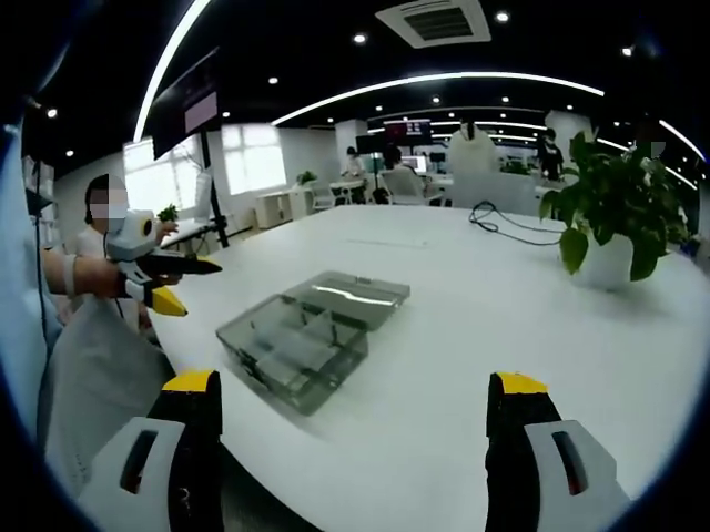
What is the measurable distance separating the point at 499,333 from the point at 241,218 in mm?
5157

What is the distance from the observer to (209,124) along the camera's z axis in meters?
0.65

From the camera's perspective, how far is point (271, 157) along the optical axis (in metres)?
4.82

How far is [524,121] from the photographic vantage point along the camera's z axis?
3.80m

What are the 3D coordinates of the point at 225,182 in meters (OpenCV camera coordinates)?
(-2.693, -1.859, 4.107)

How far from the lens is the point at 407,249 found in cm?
58.3

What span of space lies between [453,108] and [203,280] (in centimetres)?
584.6

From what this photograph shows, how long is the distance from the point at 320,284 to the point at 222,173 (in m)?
4.96

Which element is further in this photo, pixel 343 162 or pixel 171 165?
pixel 343 162

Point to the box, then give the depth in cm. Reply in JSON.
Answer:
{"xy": [294, 338], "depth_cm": 23.5}

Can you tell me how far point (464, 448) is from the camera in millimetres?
141

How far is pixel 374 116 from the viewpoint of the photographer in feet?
16.43

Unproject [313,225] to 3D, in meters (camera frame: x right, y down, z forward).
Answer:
(-0.179, -0.197, 0.981)

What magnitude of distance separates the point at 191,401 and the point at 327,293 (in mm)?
310

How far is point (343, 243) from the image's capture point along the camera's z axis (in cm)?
69.0

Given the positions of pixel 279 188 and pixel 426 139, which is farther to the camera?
pixel 279 188

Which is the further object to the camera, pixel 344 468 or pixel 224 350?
pixel 224 350

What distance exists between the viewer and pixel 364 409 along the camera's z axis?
199 mm
